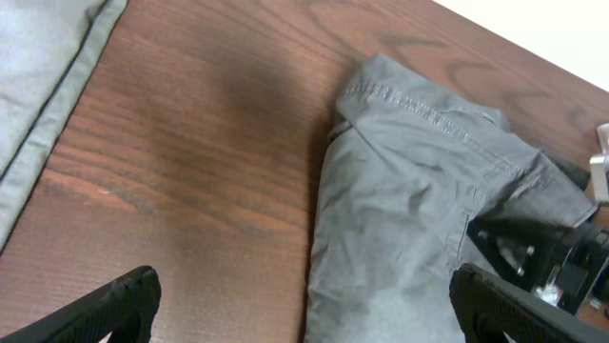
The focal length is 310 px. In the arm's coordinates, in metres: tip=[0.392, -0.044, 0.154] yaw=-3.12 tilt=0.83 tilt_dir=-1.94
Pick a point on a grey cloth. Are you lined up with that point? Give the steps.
Grey cloth: at (428, 163)
Going straight down, the gripper lands at: (225, 270)
Gap right in the image ≈ 0.183 m
Gap up in the image ≈ 0.101 m
Image right, in the arm's axes = (cos(yaw), sin(yaw)) = (cos(-3.12), sin(-3.12)) = (-1.000, -0.022)
Image up, in the arm's axes = (-sin(yaw), cos(yaw)) = (0.022, -1.000)
Move = gap right * image right + gap up * image up = 0.183 * (-1.000, -0.022) + 0.101 * (0.022, -1.000) = (-0.181, -0.105) m
New position = tip + move = (0.392, -0.044) + (-0.181, -0.105) = (0.211, -0.149) m
Length of the move = sqrt((-0.181)^2 + (-0.105)^2) = 0.209 m
Lined up (within 0.02 m)? 0.209 >= 0.02, so no
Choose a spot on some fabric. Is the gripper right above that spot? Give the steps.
Fabric: at (55, 31)
Going straight down, the gripper lands at: (225, 270)
Gap right in the image ≈ -0.136 m
Gap up in the image ≈ 0.164 m
Image right, in the arm's axes = (cos(yaw), sin(yaw)) = (cos(-3.12), sin(-3.12)) = (-1.000, -0.022)
Image up, in the arm's axes = (-sin(yaw), cos(yaw)) = (0.022, -1.000)
Move = gap right * image right + gap up * image up = -0.136 * (-1.000, -0.022) + 0.164 * (0.022, -1.000) = (0.140, -0.161) m
New position = tip + move = (0.392, -0.044) + (0.140, -0.161) = (0.532, -0.205) m
Length of the move = sqrt(0.140^2 + (-0.161)^2) = 0.213 m
Lined up (within 0.02 m)? 0.213 >= 0.02, so no
